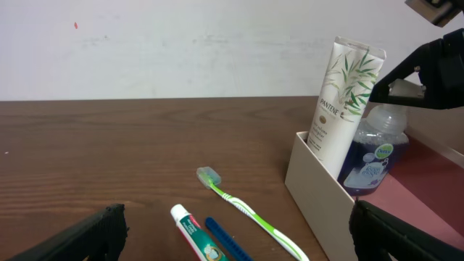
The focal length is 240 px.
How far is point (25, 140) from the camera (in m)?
0.418
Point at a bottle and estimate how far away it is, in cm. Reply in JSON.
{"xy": [380, 141], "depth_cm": 29.2}
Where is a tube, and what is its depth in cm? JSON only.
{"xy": [357, 59], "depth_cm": 22.8}
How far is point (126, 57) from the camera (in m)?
0.538
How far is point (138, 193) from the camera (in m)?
0.327
